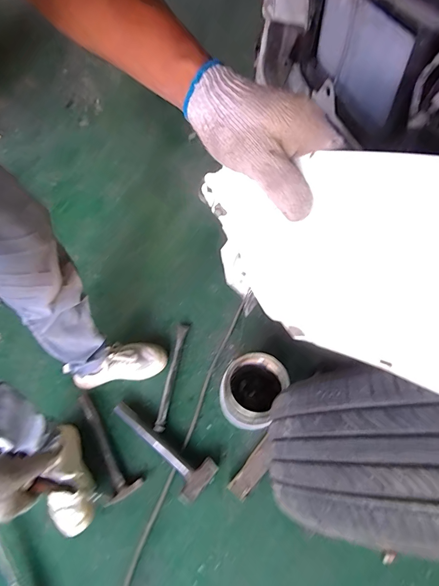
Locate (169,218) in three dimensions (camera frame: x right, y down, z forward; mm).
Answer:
(-207, -311, 1443)

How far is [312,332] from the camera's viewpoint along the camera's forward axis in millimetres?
355

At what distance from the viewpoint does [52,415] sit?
976mm

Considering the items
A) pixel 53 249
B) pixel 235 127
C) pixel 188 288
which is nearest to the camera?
pixel 235 127

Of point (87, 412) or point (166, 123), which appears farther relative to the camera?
point (166, 123)

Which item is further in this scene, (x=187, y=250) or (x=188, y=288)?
(x=187, y=250)

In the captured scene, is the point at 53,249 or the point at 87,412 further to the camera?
the point at 87,412

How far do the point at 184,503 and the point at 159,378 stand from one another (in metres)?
0.327

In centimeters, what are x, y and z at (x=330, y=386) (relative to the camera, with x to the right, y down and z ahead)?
(15.8, 13.3, 50.0)

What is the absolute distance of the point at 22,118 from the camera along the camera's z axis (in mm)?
1701

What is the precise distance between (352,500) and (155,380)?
0.699 m

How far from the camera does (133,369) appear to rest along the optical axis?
984 mm

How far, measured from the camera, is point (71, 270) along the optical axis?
27.31 inches

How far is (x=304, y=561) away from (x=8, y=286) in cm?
86.1

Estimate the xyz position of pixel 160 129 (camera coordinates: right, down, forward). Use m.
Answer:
(-0.282, -0.776, 1.649)

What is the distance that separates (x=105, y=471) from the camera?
91.2 centimetres

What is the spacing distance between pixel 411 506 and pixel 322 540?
57.4 centimetres

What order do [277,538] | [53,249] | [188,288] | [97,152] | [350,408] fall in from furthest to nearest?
[97,152] > [188,288] > [277,538] > [53,249] > [350,408]

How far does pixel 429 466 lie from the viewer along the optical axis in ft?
1.223

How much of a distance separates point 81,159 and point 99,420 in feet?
3.818

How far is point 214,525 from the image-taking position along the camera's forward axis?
841 mm

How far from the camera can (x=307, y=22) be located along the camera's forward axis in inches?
21.69

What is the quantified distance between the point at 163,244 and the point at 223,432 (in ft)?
2.464
